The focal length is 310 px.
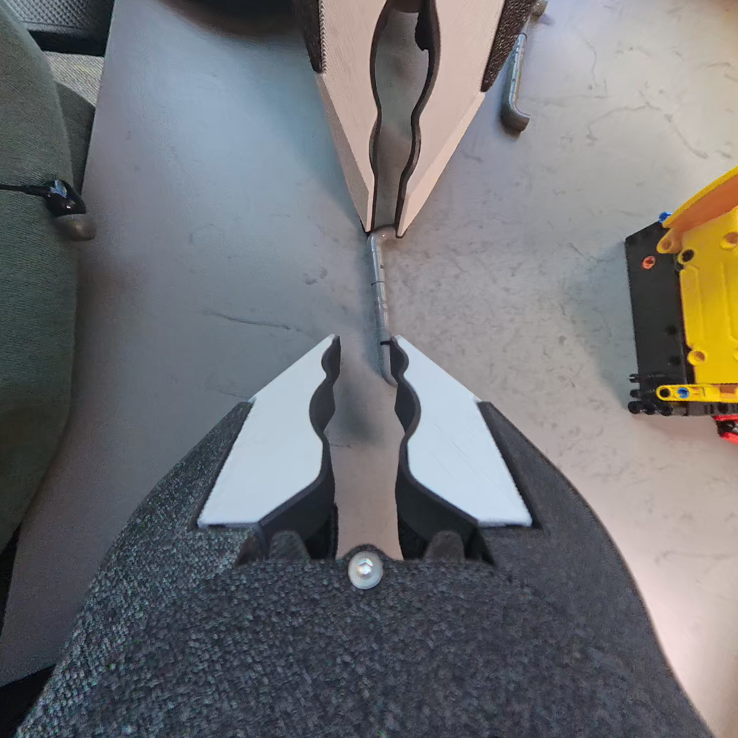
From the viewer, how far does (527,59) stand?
0.624ft

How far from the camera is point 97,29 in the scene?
0.733ft

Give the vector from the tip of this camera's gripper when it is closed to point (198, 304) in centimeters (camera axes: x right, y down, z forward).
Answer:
(-8.5, -1.8, 0.1)

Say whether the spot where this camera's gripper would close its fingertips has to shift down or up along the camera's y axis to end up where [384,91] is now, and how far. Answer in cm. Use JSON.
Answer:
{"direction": "up", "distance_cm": 14.4}

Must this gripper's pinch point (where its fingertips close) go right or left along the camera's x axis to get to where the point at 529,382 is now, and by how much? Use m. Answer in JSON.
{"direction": "right", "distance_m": 0.089}

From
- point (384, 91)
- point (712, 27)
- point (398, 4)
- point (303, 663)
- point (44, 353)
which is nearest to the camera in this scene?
point (303, 663)

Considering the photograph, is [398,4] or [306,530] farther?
[398,4]

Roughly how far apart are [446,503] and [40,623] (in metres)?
0.190

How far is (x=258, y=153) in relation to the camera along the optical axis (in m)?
0.165

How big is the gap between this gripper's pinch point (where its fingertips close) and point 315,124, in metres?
0.125

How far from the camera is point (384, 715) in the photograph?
3.8cm

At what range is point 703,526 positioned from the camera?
176mm

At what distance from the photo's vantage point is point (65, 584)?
13.6 cm

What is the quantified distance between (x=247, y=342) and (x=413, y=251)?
3.97 inches

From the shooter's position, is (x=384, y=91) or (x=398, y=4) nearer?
(x=398, y=4)

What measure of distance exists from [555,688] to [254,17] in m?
0.284

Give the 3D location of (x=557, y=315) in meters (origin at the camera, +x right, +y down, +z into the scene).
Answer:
(0.108, -0.030, 0.177)

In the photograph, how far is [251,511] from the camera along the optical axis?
6.4 centimetres

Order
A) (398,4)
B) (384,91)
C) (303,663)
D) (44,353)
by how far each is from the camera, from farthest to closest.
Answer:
(384,91), (398,4), (44,353), (303,663)

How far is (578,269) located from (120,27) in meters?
0.280

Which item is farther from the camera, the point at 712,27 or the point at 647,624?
the point at 712,27

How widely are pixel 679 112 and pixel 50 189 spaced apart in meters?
0.346

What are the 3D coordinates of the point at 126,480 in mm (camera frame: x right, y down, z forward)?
(-112, 52, 143)

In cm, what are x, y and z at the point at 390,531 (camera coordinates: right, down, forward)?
(1.1, 8.2, 15.5)

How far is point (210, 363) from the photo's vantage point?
15.2 centimetres

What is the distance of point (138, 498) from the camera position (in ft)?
0.469

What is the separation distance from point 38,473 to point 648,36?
1.371 ft
